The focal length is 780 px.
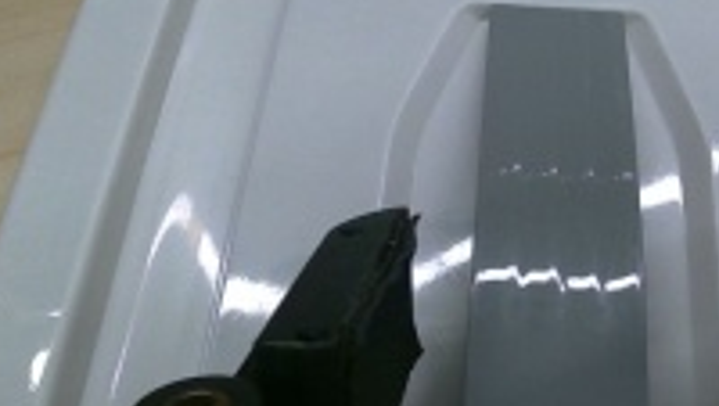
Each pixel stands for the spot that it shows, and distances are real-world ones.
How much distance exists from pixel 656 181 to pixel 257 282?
0.069m

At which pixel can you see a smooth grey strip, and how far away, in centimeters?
[559, 217], 11.6 centimeters

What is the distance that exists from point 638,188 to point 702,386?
0.033 meters

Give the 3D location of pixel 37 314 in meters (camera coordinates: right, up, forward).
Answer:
(-0.049, -0.018, 0.132)

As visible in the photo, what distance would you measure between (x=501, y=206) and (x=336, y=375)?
53 mm

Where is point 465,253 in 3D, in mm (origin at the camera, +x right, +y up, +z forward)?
(18, -8, 129)

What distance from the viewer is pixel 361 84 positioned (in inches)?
5.77

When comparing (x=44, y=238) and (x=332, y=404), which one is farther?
(x=44, y=238)

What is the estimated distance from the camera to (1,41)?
0.169 m

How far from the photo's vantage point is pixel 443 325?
115 millimetres

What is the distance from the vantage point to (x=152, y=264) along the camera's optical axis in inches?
5.43

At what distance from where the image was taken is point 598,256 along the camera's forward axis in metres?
0.112

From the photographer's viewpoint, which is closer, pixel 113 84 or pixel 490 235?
pixel 490 235

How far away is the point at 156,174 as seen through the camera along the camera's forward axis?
145 millimetres

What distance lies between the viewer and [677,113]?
0.435 feet

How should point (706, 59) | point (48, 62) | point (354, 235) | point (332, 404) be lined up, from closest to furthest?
point (332, 404) → point (354, 235) → point (706, 59) → point (48, 62)

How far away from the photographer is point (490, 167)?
0.399 feet
